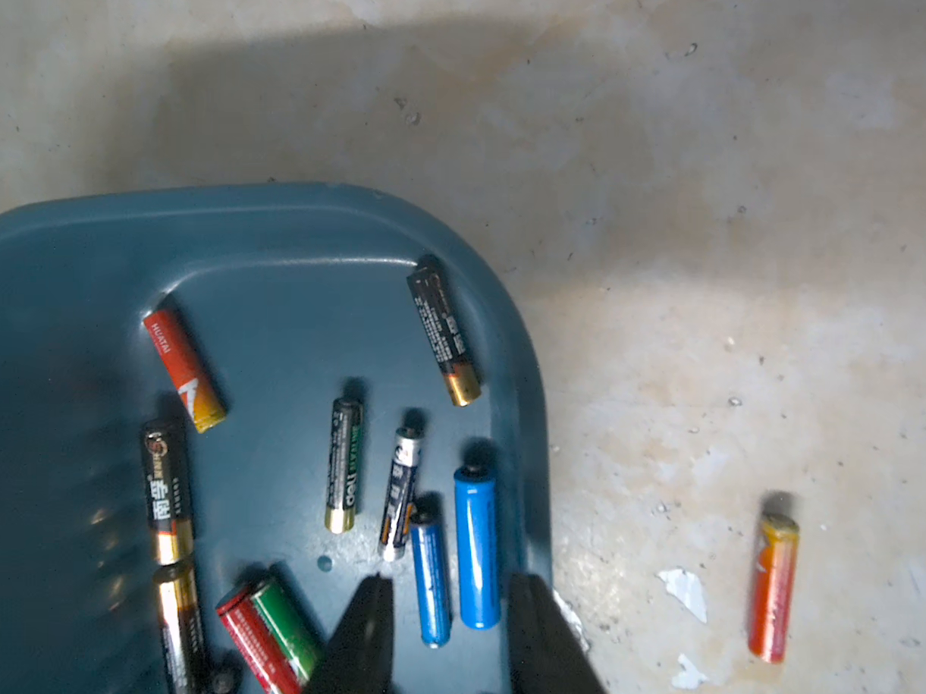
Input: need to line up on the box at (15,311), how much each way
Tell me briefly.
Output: About 11.5 centimetres to the left and 2.6 centimetres up.
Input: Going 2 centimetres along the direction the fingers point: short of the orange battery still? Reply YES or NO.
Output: YES.
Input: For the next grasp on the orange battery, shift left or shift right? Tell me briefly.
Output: I'm going with right.
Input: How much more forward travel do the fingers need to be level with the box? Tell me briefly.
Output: About 6.3 centimetres, forward only.
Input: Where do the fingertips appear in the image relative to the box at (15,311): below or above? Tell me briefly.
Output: In the image, the fingertips are below the box at (15,311).
